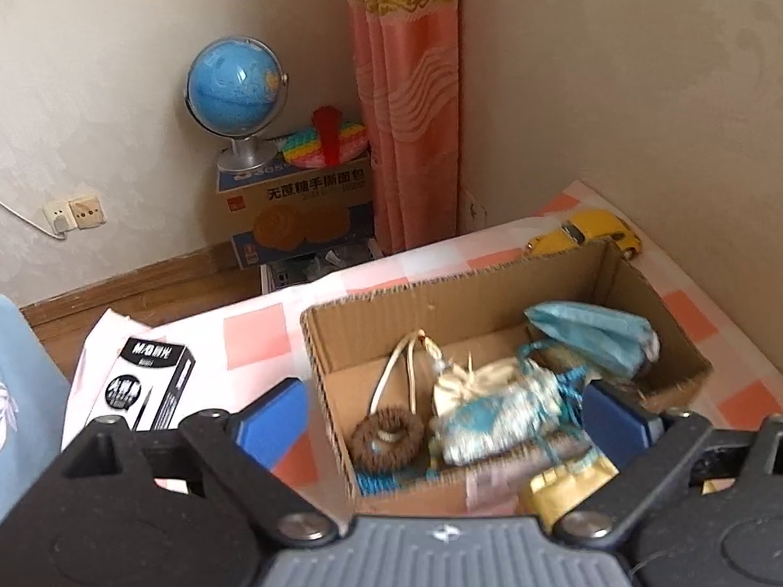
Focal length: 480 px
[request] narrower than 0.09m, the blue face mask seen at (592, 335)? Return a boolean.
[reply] True
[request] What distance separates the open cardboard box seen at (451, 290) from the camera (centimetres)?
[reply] Its depth is about 32.4cm.
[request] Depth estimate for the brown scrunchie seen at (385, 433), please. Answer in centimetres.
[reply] 28.7cm, roughly.
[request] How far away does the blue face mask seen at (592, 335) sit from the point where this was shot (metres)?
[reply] 0.304m, roughly.
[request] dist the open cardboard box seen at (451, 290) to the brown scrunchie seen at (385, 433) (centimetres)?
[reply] Best guess: 10.4cm.
